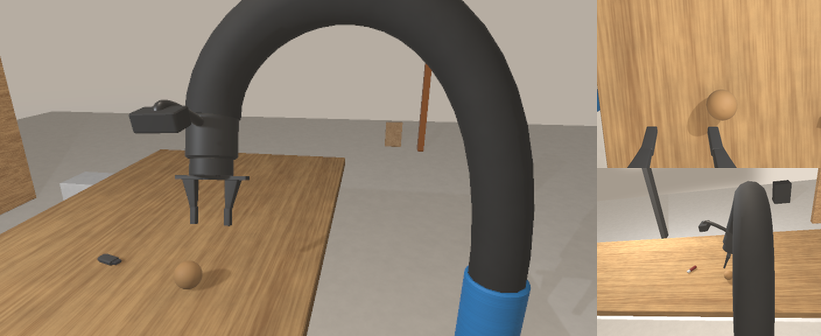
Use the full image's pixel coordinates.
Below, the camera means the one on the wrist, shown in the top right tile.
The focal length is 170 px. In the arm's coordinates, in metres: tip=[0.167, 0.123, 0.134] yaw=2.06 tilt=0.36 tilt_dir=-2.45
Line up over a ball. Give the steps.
Ball: at (722, 104)
Spot straight below the gripper: (688, 99)
Error right in the picture ≈ 0.045 m
Error up in the picture ≈ 0.004 m
Picture right, in the arm's axes = (cos(yaw), sin(yaw)) = (cos(2.06), sin(2.06)) = (-0.470, 0.883)
Picture up, in the arm's axes = (-sin(yaw), cos(yaw)) = (-0.883, -0.470)
Move = error right × picture right + error up × picture up = 0.045 × (-0.470, 0.883) + 0.004 × (-0.883, -0.470) = (-0.025, 0.038) m
Goal = tip + move = (0.167, 0.123) + (-0.025, 0.038) = (0.142, 0.161) m
Length of the move = √((-0.025)² + 0.038²) = 0.045 m
Lined up before moving (within 0.02 m)? 0.045 ≥ 0.02, so no
